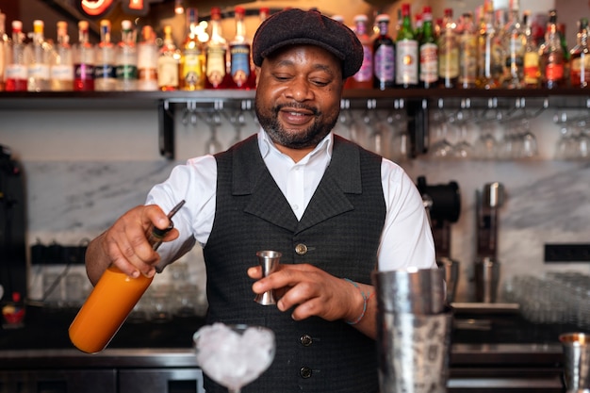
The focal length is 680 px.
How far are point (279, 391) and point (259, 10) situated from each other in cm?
187

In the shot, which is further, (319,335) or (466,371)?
(466,371)

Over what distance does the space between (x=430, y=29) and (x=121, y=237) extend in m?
1.98

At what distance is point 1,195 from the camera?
2.69 meters

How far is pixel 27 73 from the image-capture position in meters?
2.64

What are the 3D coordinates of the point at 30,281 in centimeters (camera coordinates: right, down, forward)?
(-114, 37, 295)

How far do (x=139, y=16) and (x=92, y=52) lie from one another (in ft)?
1.05

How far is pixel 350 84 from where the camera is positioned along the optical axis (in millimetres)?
2709

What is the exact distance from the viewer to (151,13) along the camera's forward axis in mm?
2910

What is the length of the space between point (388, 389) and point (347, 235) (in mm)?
740

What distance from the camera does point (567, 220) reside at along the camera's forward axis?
3023 mm

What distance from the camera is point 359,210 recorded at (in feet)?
5.29

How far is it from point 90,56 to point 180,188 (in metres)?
1.28

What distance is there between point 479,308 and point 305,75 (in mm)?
1590

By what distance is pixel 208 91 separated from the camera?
254 cm

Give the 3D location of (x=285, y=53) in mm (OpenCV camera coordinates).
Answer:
(-23, -332, 1583)

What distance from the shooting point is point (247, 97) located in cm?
254

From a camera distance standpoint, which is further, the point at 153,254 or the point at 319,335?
the point at 319,335

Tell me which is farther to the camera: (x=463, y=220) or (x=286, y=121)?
(x=463, y=220)

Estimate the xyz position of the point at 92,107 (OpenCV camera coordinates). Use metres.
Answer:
(-0.87, -0.38, 2.93)

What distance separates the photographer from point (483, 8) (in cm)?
279

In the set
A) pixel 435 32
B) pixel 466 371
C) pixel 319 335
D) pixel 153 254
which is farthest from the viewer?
pixel 435 32

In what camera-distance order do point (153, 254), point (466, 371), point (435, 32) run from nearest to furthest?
point (153, 254) → point (466, 371) → point (435, 32)
